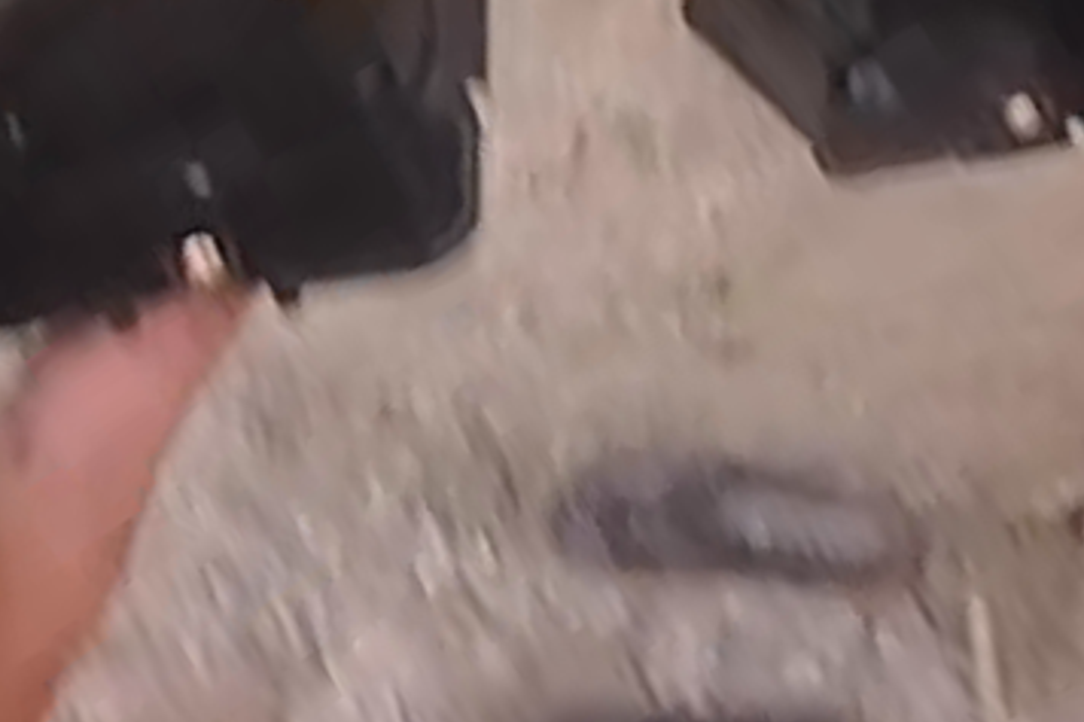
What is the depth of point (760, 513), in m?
1.495
